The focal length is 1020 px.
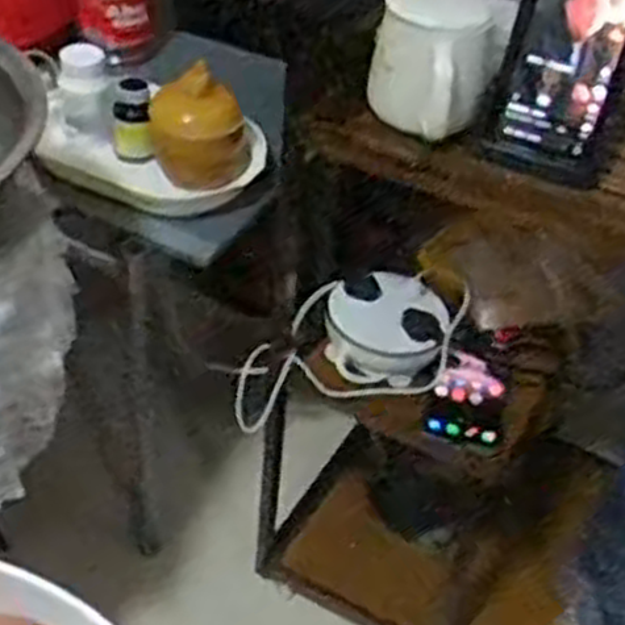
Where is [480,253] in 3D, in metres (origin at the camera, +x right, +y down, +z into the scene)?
(0.165, -0.057, 1.014)

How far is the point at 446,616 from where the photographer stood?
121.3 cm

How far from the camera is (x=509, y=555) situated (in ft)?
4.083

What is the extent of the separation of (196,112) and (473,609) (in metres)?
0.671

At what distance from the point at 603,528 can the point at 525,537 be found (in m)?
0.108

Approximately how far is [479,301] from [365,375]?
147mm

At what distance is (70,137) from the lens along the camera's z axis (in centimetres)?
111.4

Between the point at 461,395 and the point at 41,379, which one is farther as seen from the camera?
the point at 461,395

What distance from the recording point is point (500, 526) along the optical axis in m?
1.226

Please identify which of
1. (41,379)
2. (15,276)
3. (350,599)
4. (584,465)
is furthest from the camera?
(350,599)

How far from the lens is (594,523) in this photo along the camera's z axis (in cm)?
114.6

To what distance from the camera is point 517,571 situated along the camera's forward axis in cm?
125.8

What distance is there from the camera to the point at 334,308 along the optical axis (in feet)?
3.615

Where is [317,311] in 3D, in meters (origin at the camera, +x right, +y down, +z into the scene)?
(0.005, 0.000, 1.076)

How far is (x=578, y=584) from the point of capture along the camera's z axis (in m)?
1.223

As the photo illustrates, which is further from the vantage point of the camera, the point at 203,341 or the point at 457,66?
the point at 203,341

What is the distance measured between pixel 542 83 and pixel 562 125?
0.036 m

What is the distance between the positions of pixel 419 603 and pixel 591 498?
249 millimetres

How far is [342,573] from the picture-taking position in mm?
1246

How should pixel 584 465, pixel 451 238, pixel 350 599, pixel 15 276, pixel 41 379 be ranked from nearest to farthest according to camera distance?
pixel 15 276, pixel 41 379, pixel 451 238, pixel 584 465, pixel 350 599

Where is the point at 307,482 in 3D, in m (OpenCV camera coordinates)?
(-0.007, 0.212, 1.258)

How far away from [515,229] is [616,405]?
25.6 centimetres

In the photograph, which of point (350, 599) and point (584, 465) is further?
point (350, 599)
